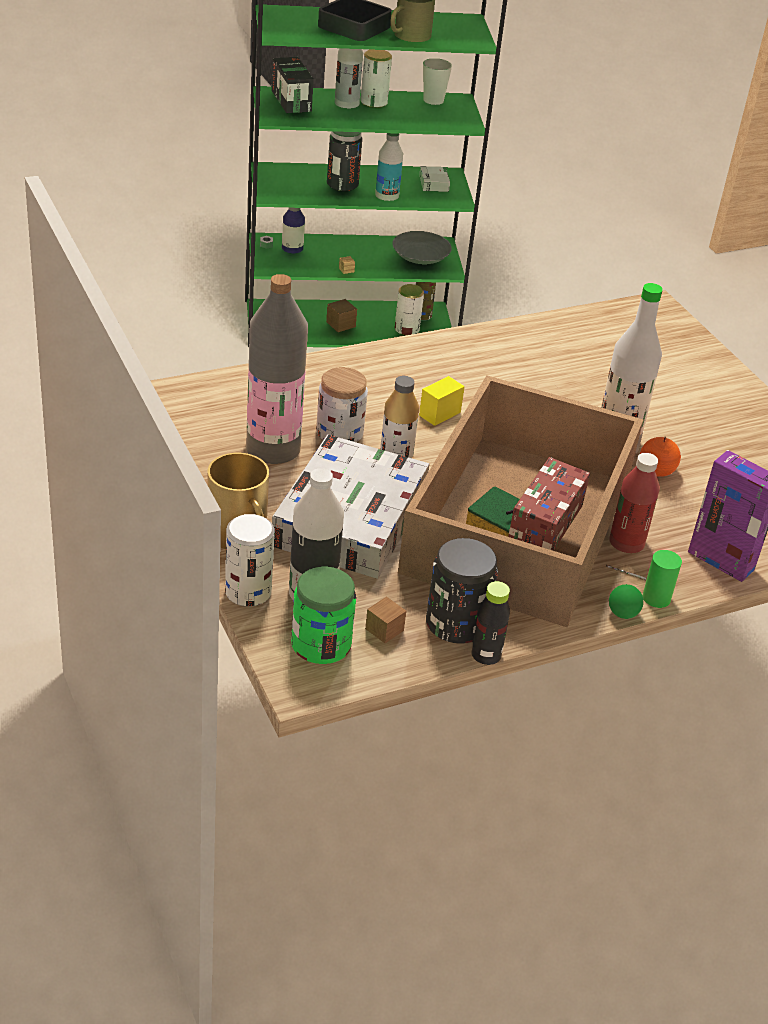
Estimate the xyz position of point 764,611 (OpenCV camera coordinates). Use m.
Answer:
(0.815, 0.213, 3.141)

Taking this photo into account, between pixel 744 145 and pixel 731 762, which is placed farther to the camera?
pixel 744 145

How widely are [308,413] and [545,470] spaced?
0.466 meters

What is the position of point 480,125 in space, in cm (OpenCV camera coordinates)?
(22.8, -91.4, 346.9)

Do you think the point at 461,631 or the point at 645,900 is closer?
the point at 461,631

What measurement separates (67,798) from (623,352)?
4.075ft

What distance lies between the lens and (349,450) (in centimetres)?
227.5

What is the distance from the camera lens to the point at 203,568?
166.4 centimetres

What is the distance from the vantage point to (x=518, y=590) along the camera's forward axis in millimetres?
2088

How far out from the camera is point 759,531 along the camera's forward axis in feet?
7.035

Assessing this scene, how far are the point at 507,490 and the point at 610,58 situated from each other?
11.682 ft

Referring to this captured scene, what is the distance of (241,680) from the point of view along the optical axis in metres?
2.856

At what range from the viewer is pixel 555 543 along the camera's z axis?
213.5 centimetres

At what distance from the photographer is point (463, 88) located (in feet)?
16.723

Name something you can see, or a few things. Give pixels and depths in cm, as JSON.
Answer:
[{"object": "bottle", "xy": [636, 362], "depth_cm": 230.1}]

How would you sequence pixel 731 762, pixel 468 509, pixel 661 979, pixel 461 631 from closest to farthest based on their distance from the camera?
1. pixel 461 631
2. pixel 468 509
3. pixel 661 979
4. pixel 731 762

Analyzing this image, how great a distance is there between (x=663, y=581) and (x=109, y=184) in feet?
9.061

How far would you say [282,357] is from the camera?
2.200 m
